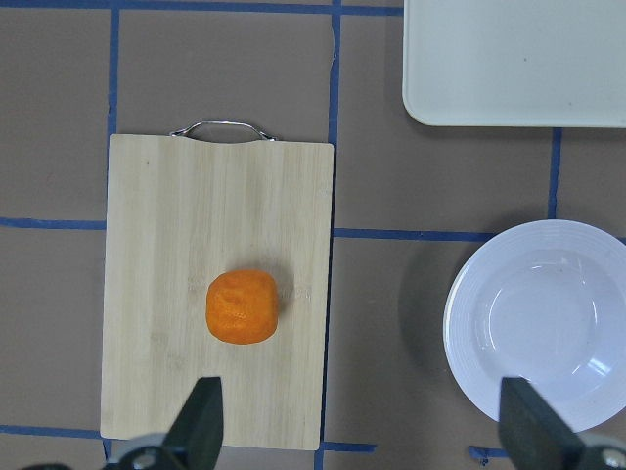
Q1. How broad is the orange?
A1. 6.8 centimeters

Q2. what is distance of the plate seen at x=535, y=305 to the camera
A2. 49.1 centimeters

